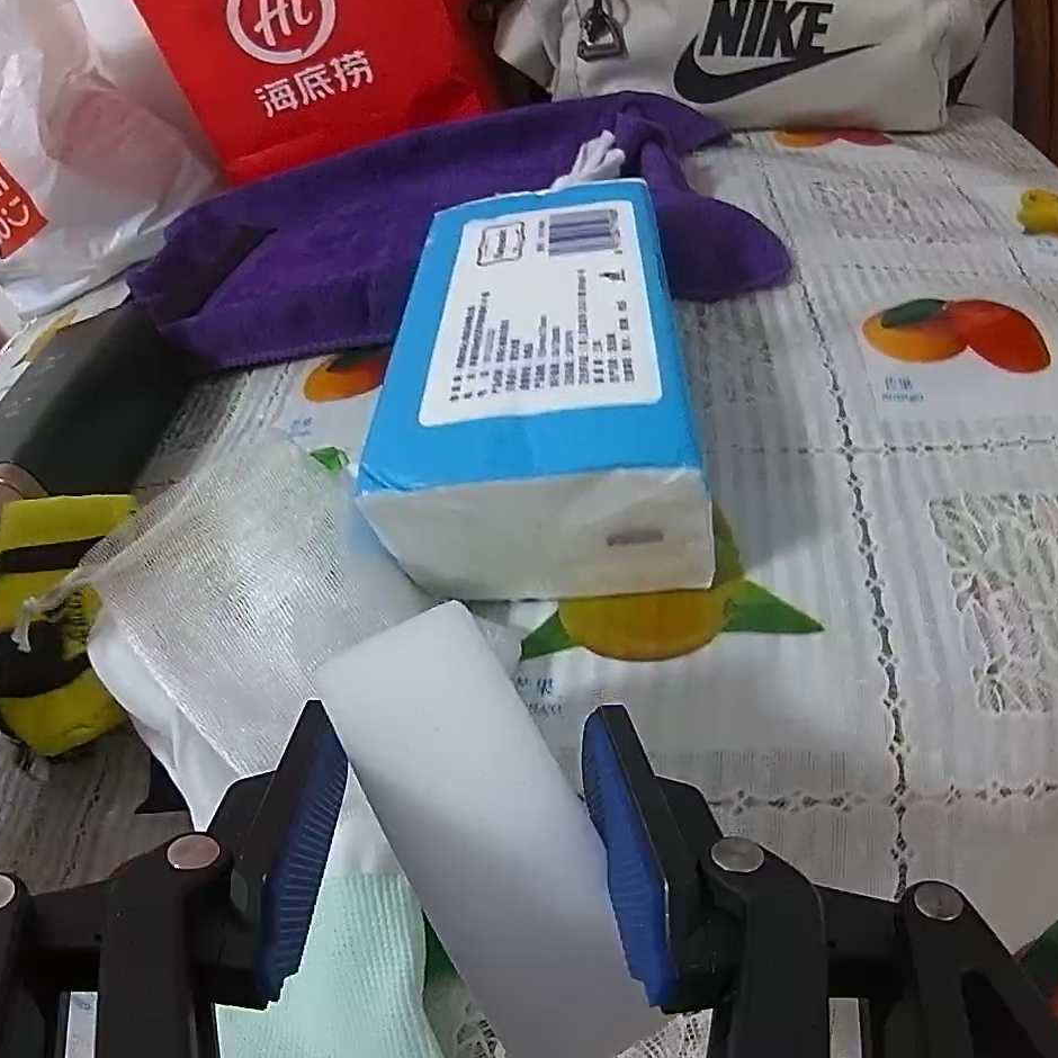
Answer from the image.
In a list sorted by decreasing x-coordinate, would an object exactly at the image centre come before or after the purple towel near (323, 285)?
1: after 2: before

2

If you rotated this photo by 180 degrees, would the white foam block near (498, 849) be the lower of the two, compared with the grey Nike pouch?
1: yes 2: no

2

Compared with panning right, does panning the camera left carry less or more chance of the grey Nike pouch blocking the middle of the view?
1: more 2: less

2

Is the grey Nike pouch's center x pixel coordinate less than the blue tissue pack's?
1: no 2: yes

1

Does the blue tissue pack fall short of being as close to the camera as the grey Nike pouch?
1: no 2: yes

1

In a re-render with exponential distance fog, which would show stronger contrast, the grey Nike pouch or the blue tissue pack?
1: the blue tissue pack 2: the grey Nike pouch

1

